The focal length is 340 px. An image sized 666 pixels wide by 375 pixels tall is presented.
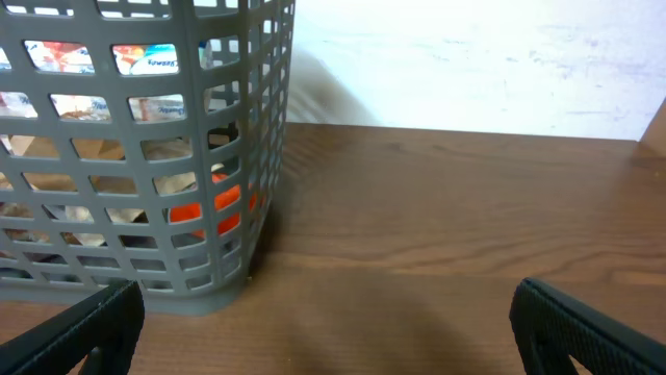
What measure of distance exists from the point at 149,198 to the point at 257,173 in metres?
0.09

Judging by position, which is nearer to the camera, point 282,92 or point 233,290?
point 233,290

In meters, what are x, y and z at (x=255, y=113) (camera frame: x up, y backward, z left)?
(0.047, -0.216, 0.048)

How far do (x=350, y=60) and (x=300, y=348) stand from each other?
17.83 inches

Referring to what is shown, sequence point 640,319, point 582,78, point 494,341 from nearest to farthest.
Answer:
point 494,341
point 640,319
point 582,78

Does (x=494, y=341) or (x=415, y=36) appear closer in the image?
(x=494, y=341)

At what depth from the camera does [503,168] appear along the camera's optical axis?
509 mm

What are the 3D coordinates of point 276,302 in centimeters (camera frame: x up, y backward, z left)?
(-10.2, -29.5, 4.7)

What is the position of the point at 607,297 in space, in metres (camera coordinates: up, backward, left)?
(-0.104, -0.311, -0.258)

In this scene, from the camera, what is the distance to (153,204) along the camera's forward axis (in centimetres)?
18.8

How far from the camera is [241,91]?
0.19m

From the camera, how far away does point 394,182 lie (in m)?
0.47

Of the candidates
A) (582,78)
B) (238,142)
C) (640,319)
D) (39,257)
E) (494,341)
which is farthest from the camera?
(582,78)

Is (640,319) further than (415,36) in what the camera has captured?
No

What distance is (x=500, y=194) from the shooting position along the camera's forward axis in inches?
17.78

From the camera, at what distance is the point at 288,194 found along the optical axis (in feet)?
1.42

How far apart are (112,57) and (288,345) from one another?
223mm

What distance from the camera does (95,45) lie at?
135mm

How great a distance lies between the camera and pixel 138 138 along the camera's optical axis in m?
0.16

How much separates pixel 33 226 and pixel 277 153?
0.641ft

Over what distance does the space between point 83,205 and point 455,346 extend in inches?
10.90

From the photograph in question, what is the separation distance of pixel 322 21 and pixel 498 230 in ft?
1.31

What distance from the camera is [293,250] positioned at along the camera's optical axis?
1.144 ft
